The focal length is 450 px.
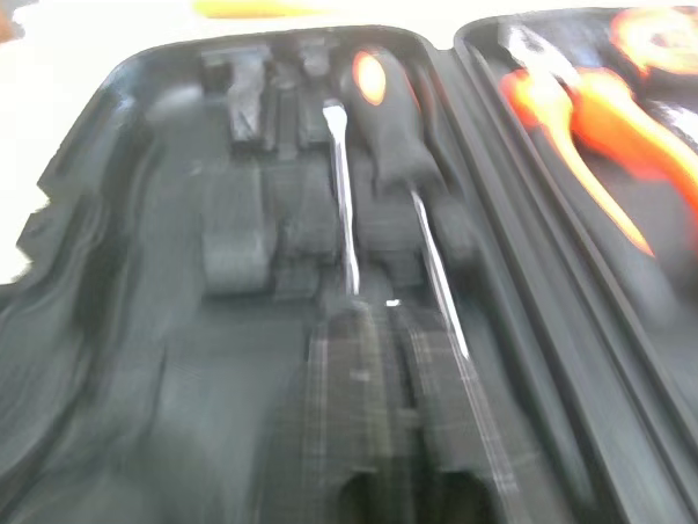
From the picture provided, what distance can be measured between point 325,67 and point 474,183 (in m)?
0.11

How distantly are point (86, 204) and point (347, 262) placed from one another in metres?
0.09

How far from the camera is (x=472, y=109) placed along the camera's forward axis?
0.586 feet

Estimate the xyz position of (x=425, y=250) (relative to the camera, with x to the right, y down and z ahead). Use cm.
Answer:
(2.4, -0.3, 14.1)

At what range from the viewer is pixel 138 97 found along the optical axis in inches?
8.30

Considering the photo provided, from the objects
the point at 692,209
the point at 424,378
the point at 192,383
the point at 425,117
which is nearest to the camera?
the point at 424,378

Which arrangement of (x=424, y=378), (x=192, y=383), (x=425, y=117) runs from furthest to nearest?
(x=425, y=117)
(x=192, y=383)
(x=424, y=378)

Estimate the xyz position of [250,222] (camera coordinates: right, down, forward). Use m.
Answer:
(-0.033, -0.013, 0.152)

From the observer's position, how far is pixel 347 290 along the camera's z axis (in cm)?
12.4

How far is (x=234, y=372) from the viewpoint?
0.352 ft

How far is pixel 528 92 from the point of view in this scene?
0.18 meters

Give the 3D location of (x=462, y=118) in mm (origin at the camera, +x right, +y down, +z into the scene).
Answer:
(43, -54, 172)

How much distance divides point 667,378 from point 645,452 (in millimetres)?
21

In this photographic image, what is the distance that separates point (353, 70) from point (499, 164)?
9.2 cm

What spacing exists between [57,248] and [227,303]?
0.178 feet

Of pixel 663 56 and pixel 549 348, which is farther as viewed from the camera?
pixel 663 56

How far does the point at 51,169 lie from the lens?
0.16 m

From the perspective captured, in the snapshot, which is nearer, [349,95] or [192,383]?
[192,383]

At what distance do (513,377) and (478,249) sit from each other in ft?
0.13

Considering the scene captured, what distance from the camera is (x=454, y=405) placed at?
61 mm

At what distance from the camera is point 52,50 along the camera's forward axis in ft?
1.02

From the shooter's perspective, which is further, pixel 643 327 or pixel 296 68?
pixel 296 68

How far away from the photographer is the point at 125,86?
20.7 cm
